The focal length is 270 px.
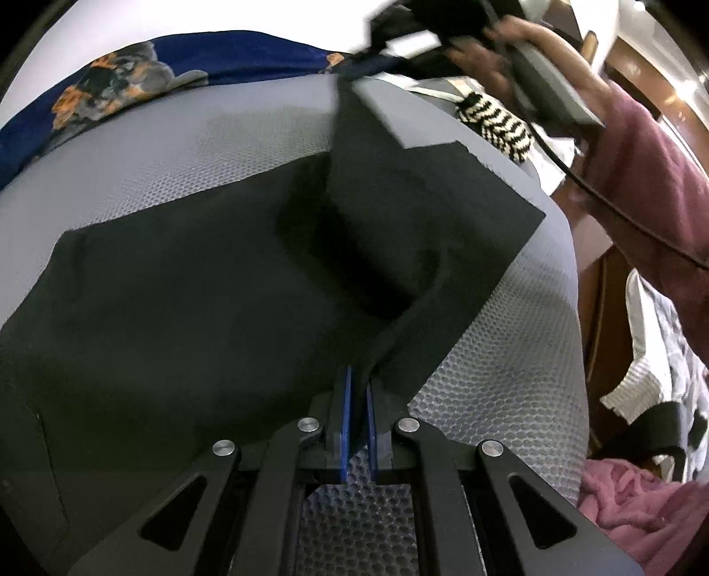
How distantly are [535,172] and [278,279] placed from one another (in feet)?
2.953

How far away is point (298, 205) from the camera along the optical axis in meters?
0.195

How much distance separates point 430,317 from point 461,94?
2.904ft

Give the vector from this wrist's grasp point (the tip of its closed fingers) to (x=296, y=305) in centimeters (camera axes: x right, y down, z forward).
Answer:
(-3.4, -3.2, 2.5)

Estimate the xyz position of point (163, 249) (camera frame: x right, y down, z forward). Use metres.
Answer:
(-0.133, -0.035, 0.154)

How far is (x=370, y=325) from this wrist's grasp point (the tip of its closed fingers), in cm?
3.3

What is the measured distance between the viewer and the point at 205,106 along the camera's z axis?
0.896 ft

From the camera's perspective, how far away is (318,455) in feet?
0.225

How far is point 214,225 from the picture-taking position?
174mm

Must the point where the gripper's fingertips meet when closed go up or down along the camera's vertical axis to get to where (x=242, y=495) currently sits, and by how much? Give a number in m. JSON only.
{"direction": "down", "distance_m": 0.020}

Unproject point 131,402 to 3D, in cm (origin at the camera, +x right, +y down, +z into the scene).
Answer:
(-12.3, 5.6, 10.4)

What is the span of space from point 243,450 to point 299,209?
168 mm

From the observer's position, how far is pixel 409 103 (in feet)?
1.527

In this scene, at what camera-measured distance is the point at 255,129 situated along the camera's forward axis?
0.263 m

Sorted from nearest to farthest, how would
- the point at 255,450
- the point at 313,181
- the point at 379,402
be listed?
1. the point at 255,450
2. the point at 379,402
3. the point at 313,181

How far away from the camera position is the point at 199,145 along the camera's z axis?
0.740ft

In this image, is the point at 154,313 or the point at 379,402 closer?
the point at 379,402

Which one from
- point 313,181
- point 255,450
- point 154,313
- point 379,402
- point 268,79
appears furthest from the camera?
point 268,79

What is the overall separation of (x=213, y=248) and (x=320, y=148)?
182 millimetres

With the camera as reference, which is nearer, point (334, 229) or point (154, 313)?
point (154, 313)

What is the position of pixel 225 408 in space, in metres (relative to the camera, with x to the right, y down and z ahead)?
(-0.065, 0.054, 0.118)

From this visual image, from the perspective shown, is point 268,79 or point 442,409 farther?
point 268,79

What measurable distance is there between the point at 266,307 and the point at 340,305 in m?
0.043

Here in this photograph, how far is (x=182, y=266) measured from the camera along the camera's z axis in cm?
15.2

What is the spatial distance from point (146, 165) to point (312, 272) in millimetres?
223

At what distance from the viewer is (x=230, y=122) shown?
0.854 ft

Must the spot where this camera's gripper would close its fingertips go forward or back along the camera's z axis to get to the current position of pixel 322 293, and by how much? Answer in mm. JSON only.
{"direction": "forward", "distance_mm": 31}
